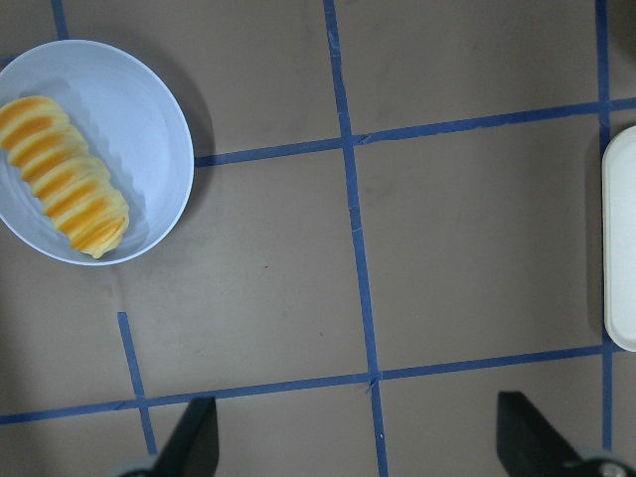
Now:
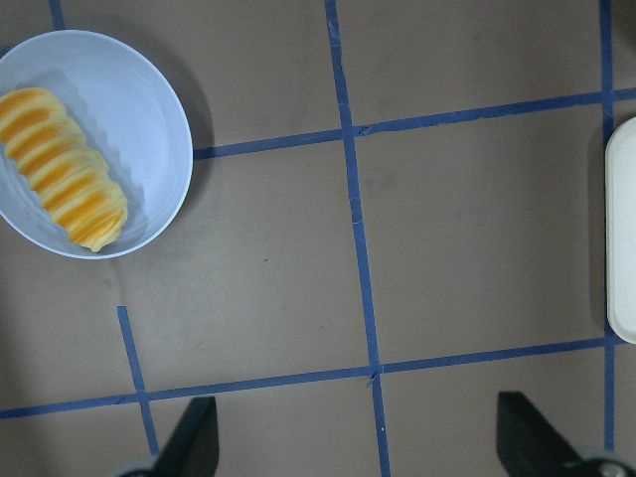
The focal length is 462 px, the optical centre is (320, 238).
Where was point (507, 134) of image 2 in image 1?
[505, 143]
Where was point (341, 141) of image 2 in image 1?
[340, 150]
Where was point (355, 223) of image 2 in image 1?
[354, 230]
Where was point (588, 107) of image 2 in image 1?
[585, 117]
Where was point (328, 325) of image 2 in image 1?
[327, 332]
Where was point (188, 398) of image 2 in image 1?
[187, 402]
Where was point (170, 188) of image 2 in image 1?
[171, 195]
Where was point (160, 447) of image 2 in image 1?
[159, 449]
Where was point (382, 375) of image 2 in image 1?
[380, 381]
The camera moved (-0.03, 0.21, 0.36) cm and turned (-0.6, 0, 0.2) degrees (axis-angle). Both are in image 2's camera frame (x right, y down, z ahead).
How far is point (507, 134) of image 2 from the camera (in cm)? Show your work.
Same point in image 1: (505, 143)
Lens distortion: small
Without the rotation = (505, 143) rotated by (0.6, 0, -0.2) degrees = (505, 137)
Shift in y = 137 - 134 = 3 px, too small to triangulate
Depth ≈ 42.7 cm
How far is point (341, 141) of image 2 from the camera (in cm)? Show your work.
Same point in image 1: (340, 150)
Lens distortion: small
Without the rotation = (340, 150) rotated by (0.6, 0, -0.2) degrees = (340, 145)
Shift in y = 145 - 141 = 4 px, too small to triangulate
Depth ≈ 43.0 cm
